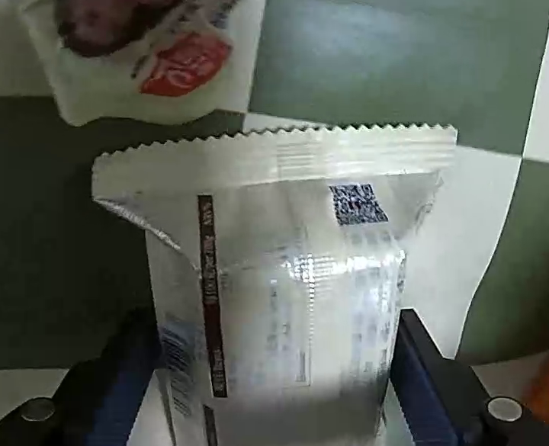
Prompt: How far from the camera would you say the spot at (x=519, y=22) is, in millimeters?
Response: around 103 millimeters

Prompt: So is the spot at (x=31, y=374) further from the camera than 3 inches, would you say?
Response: yep

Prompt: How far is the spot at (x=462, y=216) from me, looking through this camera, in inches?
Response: around 4.7 inches

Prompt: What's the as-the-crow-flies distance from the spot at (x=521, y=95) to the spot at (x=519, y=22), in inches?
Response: around 0.8 inches

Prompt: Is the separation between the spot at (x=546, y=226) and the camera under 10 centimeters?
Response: nope

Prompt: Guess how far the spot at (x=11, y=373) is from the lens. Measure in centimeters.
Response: around 10.3 centimeters

